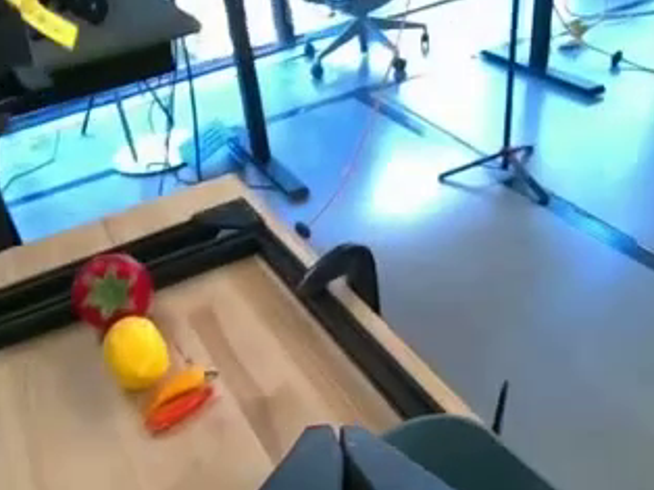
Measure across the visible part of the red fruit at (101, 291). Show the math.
Actual size: about 6.9 cm
Edges: (71, 302), (148, 276)
Apparent size = sqrt((148 - 71)^2 + (302 - 276)^2) = 81 px
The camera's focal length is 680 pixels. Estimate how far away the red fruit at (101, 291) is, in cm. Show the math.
Distance = focal length * actual size / apparent size = 680 * 6.9 / 81 = 57.9 cm
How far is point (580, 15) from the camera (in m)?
3.745
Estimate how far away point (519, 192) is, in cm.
242.2
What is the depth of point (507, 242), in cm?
219.3
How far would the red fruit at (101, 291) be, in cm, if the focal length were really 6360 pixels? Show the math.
Distance = focal length * actual size / apparent size = 6360 * 6.9 / 81 = 541.8 cm
